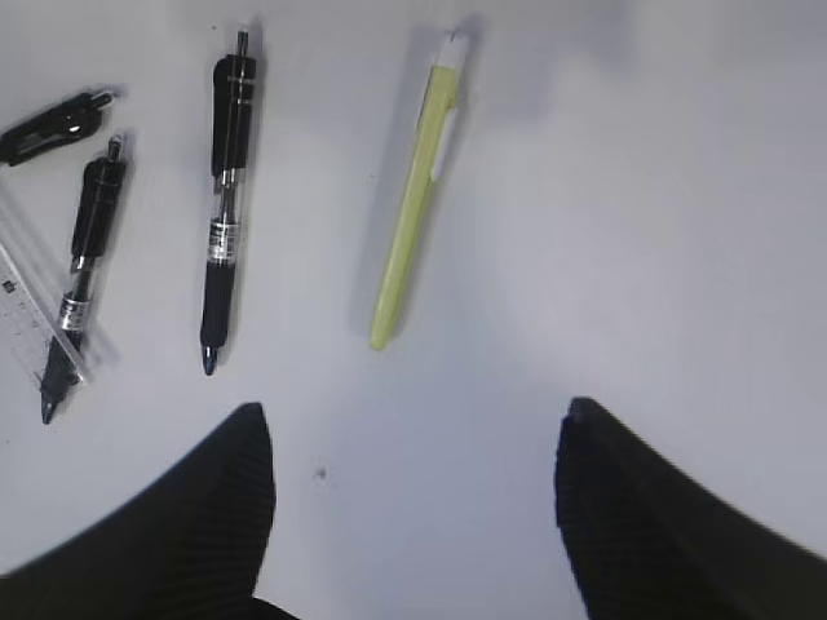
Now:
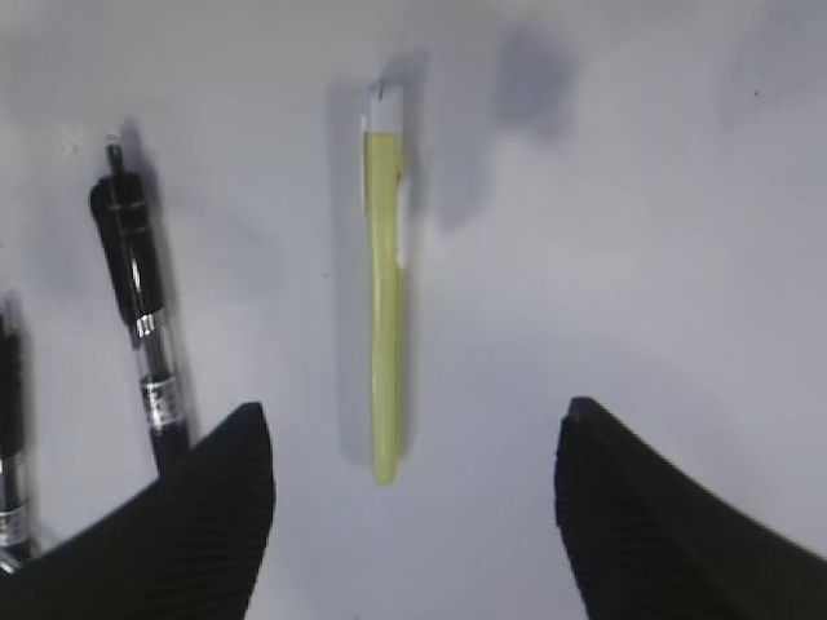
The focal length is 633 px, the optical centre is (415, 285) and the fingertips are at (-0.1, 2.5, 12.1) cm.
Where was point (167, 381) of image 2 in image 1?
[232, 225]
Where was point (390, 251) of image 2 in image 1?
[427, 165]
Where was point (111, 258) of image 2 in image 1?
[217, 118]
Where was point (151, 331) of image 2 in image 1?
[231, 183]
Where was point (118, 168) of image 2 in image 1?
[242, 51]
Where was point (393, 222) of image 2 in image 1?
[435, 143]
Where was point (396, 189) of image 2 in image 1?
[444, 117]
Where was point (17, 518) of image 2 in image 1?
[81, 310]
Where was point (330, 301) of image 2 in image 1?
[370, 198]
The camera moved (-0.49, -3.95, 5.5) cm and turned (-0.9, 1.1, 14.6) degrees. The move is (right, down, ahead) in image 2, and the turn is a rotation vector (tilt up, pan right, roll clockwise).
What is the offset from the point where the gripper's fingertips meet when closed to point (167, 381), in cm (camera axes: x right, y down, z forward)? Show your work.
In image 1: (232, 225)
Lens distortion: small
With the camera's turn undone = (232, 225) rotated by (0.9, -1.1, -14.6) degrees = (208, 265)
Shift in y = 265 − 381 = -116 px
Pixels from centre = 265 − 285 = -20 px
Depth = (focal length × move down − pixels from centre × move ahead) / shift = (633 × (-3.95) − (-20) × 5.5) / (-116) = (-2500.35 − (-110)) / (-116) = -2390.35 / (-116) = 20.6 cm
Right of the camera = (x − centre x) × depth / focal length = (167 − 415) × 20.6 / 633 = -8.1 cm
Down from the camera = (y − centre y) × depth / focal length = (381 − 285) × 20.6 / 633 = 3.1 cm
From the fingertips = (right, down, depth) − fingertips = (-8.1, 3.1, 20.6) − (-0.1, 2.5, 12.1) = (-8.0, 0.6, 8.5) cm
Between the fingers? no
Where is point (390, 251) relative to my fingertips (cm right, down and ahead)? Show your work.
In image 1: (427, 165)
Lens distortion: small
With the camera's turn undone = (427, 165) rotated by (0.9, -1.1, -14.6) degrees = (383, 157)
Shift in y = 157 − 251 = -94 px
Pixels from centre = 157 − 285 = -128 px
Depth = (focal length × move down − pixels from centre × move ahead) / shift = (633 × (-3.95) − (-128) × 5.5) / (-94) = (-2500.35 − (-704)) / (-94) = -1796.35 / (-94) = 19.1 cm
Right of the camera = (x − centre x) × depth / focal length = (390 − 415) × 19.1 / 633 = -0.8 cm
Down from the camera = (y − centre y) × depth / focal length = (251 − 285) × 19.1 / 633 = -1.0 cm
From the fingertips = (right, down, depth) − fingertips = (-0.8, -1.0, 19.1) − (-0.1, 2.5, 12.1) = (-0.7, -3.5, 7.0) cm
Between the fingers? no
